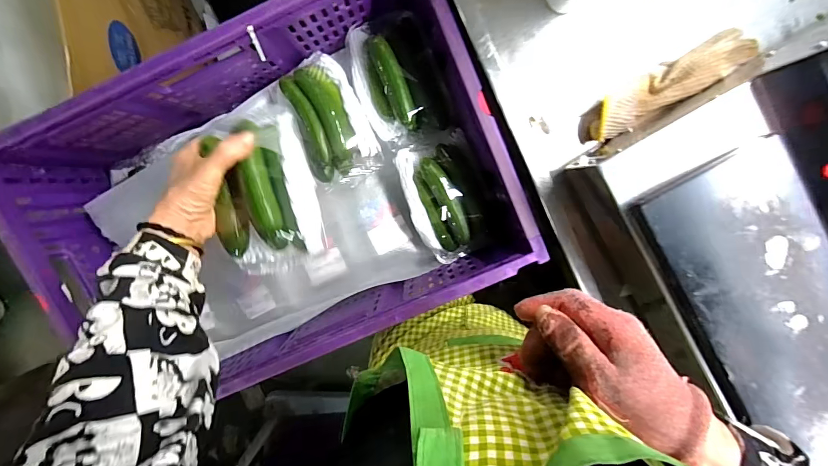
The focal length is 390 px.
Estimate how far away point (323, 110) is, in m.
0.521
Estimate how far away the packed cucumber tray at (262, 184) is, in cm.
42.4
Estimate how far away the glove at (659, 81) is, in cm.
41.4
